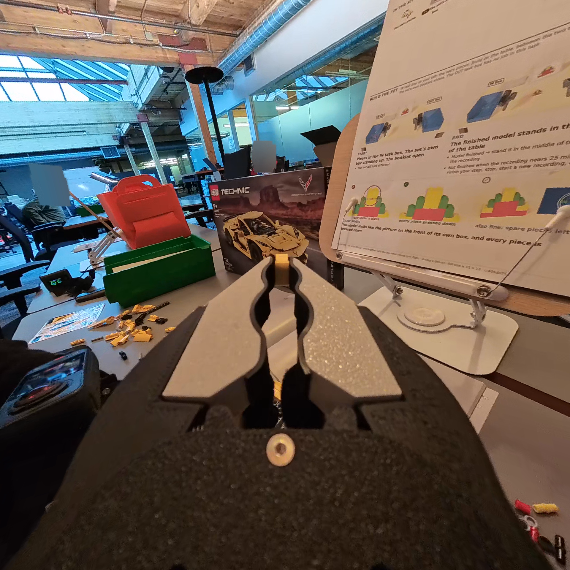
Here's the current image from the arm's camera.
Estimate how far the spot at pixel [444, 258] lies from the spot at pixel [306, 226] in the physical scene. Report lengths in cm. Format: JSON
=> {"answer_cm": 27.0}
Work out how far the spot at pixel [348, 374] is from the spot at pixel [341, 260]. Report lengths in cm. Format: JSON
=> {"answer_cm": 32.6}
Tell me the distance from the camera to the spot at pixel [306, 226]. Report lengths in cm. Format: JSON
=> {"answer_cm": 49.1}
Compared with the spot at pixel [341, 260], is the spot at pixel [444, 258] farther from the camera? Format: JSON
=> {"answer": false}
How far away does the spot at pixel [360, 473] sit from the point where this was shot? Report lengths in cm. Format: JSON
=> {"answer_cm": 4.6}
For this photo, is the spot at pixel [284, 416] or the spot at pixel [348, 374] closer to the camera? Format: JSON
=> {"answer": "spot at pixel [348, 374]"}
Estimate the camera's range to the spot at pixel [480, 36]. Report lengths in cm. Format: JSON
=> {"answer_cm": 26.0}
